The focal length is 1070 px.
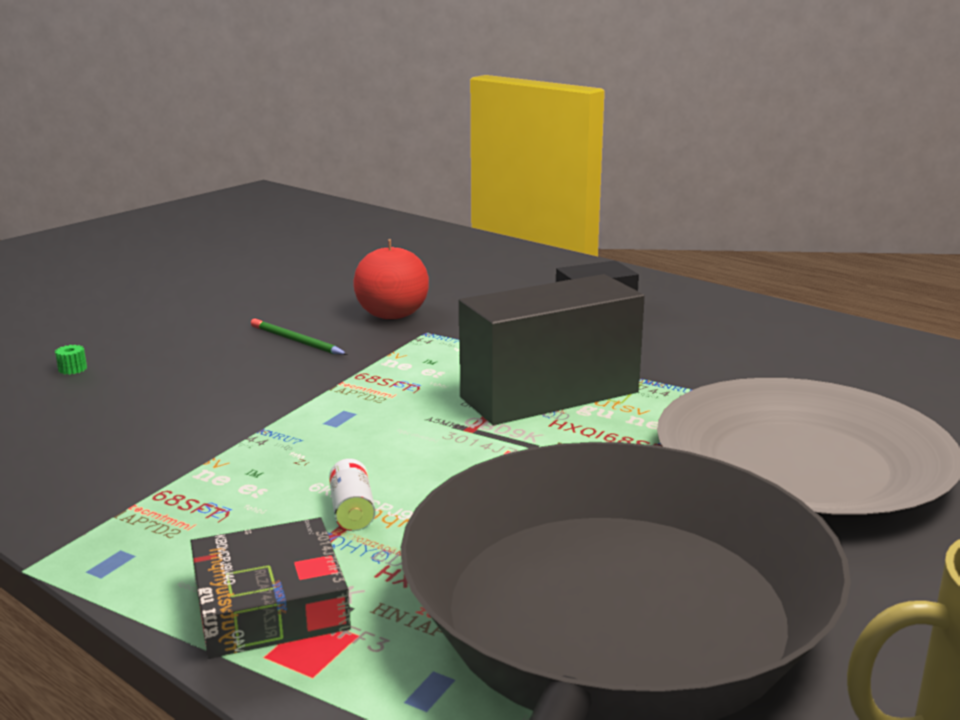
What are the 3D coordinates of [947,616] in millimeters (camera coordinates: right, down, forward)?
(197, 108, 450)

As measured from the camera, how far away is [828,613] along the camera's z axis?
537 millimetres

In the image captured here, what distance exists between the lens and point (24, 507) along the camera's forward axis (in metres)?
0.71

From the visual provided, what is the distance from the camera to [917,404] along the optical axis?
84.8cm

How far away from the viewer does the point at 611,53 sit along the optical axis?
12.110 ft

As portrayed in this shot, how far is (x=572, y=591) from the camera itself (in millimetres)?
611

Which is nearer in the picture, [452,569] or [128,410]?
[452,569]

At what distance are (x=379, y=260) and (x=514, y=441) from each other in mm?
283

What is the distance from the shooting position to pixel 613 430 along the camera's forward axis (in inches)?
31.78

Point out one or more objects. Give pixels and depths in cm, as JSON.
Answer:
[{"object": "battery", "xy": [351, 495], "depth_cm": 66.9}, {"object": "pen", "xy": [296, 337], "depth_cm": 97.0}]

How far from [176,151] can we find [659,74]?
177.0cm

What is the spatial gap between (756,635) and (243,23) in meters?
3.56

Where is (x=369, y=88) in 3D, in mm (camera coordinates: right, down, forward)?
(-393, -965, 3792)

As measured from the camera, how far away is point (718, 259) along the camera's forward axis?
12.596ft

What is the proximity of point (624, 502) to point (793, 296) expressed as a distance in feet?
9.69

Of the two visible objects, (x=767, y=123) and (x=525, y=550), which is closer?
(x=525, y=550)

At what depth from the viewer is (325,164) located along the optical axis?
391.0cm

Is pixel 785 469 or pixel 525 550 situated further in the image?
pixel 785 469
